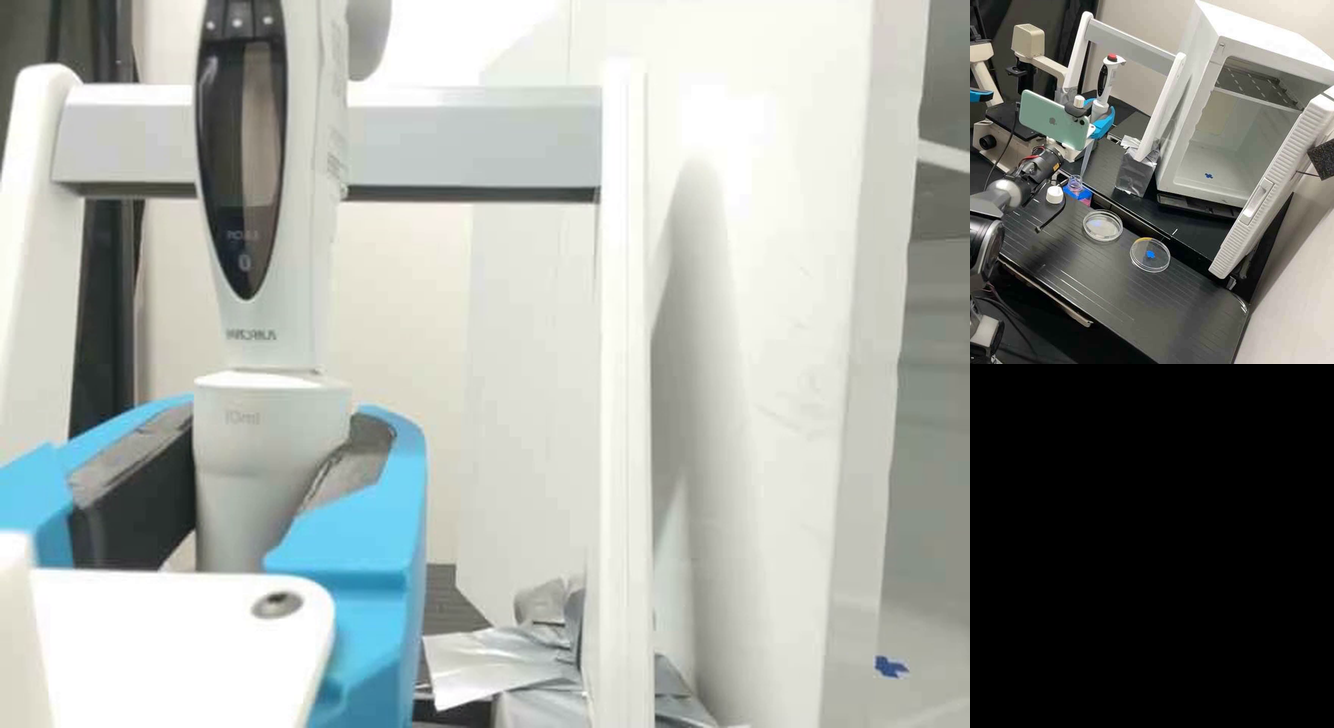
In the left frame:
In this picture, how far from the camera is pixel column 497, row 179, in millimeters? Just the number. 296
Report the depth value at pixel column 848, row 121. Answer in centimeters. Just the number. 24.7
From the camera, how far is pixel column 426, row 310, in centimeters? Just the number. 116.4
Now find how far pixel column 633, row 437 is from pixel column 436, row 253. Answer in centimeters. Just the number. 93.7
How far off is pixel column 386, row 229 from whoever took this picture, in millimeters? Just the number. 1166
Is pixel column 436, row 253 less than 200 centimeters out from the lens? Yes.
